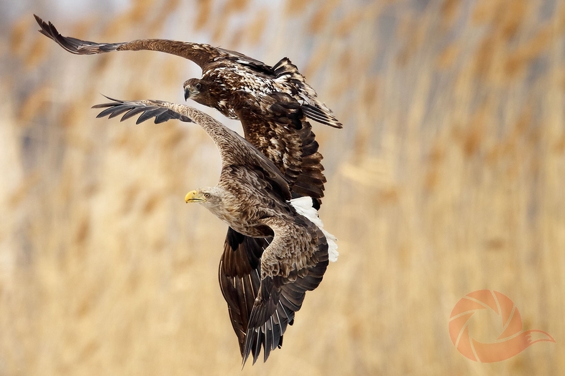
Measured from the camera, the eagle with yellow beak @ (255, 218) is 4.21 m away.
